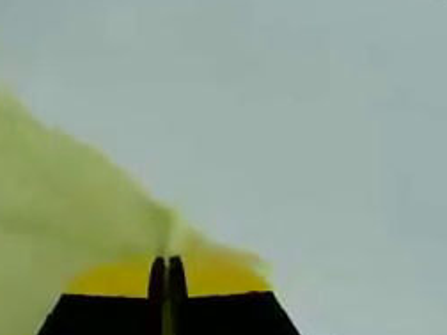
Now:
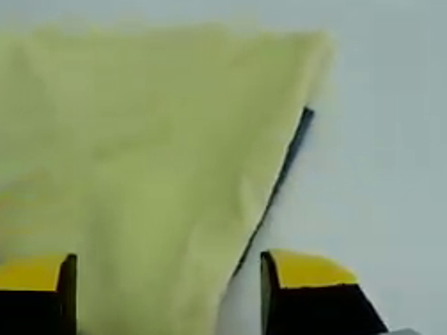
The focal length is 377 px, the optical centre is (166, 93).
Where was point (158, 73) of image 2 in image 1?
out of view
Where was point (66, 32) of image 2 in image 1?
out of view
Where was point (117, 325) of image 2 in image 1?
out of view
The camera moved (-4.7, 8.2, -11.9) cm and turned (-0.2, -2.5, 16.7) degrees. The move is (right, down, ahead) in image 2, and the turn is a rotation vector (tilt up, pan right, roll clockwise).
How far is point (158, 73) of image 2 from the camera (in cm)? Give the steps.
Same point in image 1: out of view, so can't triangulate
Depth by eye ≈ 25.9 cm
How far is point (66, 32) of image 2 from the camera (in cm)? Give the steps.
Same point in image 1: out of view, so can't triangulate
Depth by eye ≈ 35.6 cm
